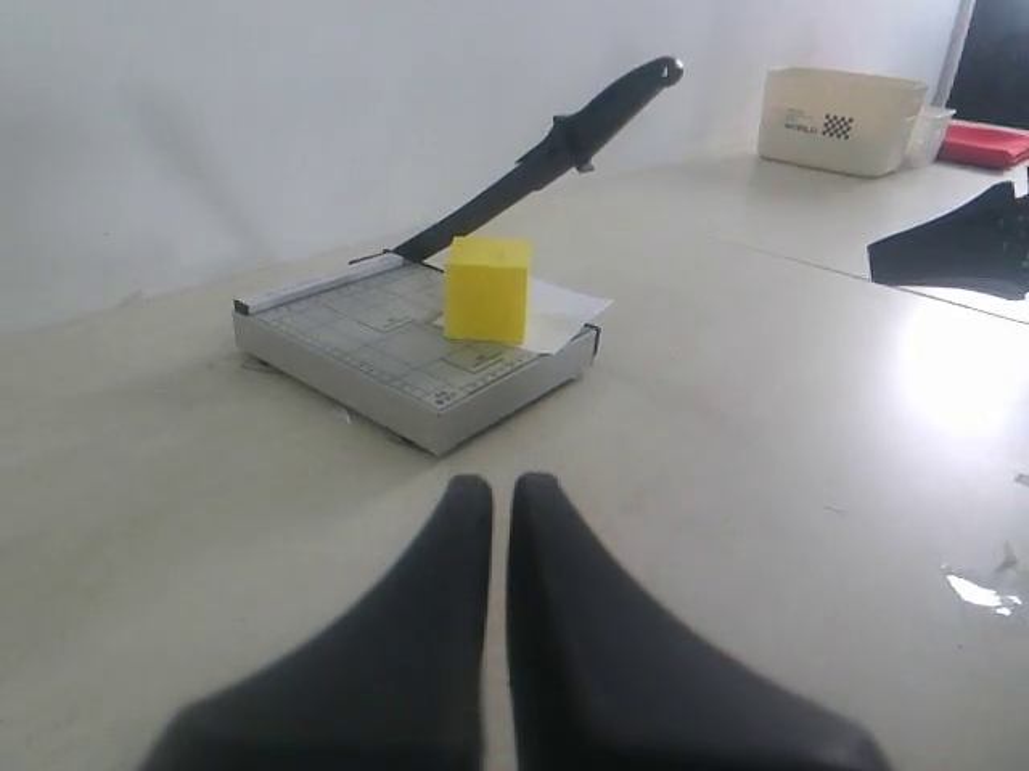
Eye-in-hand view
width of the yellow cube? roughly 5.9 cm
